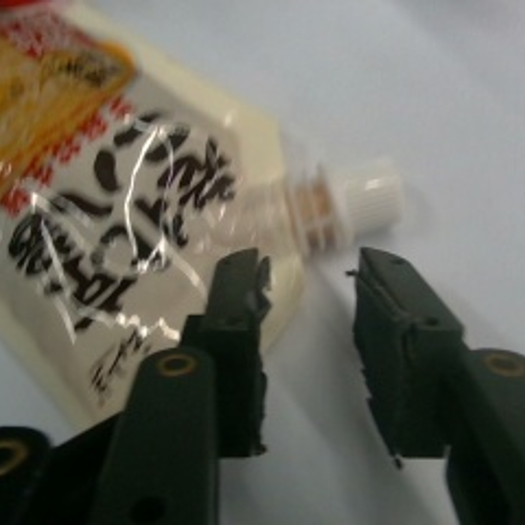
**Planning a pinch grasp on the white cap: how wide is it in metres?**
0.019 meters

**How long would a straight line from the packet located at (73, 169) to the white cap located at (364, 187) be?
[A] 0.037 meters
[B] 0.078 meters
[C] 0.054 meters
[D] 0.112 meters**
[B] 0.078 meters

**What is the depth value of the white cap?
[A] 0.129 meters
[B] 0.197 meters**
[A] 0.129 meters

